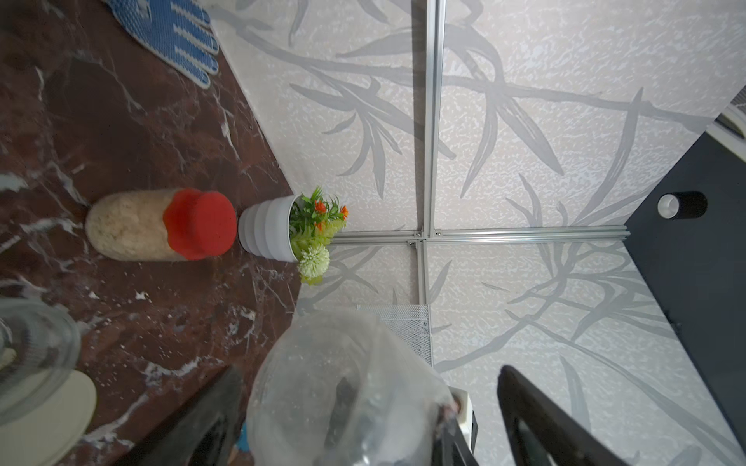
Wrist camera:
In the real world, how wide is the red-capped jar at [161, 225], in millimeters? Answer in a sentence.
The width of the red-capped jar at [161, 225] is 70 mm.

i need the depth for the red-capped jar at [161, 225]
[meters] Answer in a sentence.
Seen from the camera, the red-capped jar at [161, 225] lies at a depth of 0.253 m.

